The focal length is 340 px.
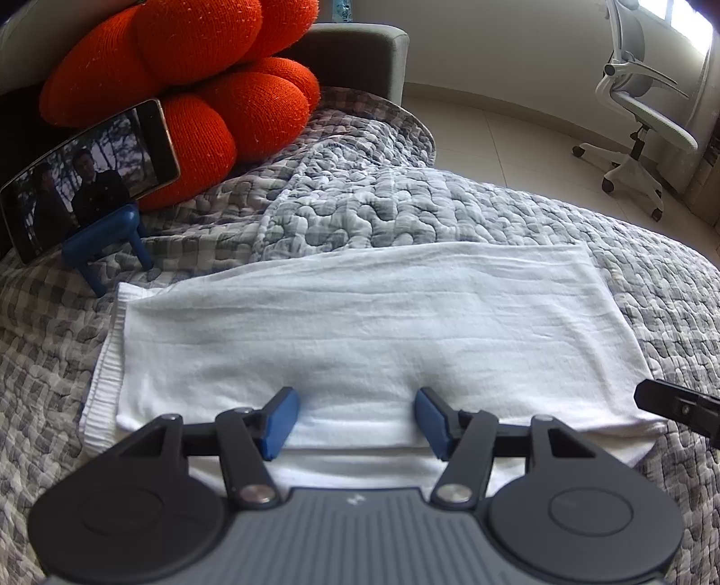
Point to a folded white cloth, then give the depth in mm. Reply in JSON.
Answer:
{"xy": [360, 333], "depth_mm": 177}

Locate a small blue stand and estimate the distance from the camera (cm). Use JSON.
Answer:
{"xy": [105, 231], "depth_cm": 19.7}

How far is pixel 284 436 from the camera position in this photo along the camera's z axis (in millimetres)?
122

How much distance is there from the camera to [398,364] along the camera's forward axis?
0.552ft

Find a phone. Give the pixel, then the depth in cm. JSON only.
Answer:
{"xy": [90, 176], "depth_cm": 18.5}

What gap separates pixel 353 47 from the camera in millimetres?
380

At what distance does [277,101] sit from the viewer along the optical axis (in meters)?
0.286

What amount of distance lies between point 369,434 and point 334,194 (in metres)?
0.191

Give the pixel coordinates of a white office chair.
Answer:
[639, 113]

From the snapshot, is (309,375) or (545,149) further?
(545,149)

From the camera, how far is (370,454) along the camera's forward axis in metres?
0.143

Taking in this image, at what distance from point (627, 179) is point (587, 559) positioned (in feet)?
5.946

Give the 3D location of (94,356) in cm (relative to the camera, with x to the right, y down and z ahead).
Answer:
(-19.5, 3.0, 19.6)

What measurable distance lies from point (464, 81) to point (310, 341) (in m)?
2.014

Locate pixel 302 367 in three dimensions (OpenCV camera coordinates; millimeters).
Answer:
(-26, 25, 168)

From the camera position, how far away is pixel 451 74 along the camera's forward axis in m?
1.490

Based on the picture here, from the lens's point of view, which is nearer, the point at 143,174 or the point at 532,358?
the point at 532,358

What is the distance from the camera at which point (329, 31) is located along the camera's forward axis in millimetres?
368

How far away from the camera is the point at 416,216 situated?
241 millimetres

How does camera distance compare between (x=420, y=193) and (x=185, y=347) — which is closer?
(x=185, y=347)

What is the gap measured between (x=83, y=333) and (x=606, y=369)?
37.9 cm

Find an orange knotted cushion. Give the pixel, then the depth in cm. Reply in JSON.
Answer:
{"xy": [180, 77], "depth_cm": 22.7}

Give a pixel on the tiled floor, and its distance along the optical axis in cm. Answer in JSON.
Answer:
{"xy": [518, 144], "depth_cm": 131.5}
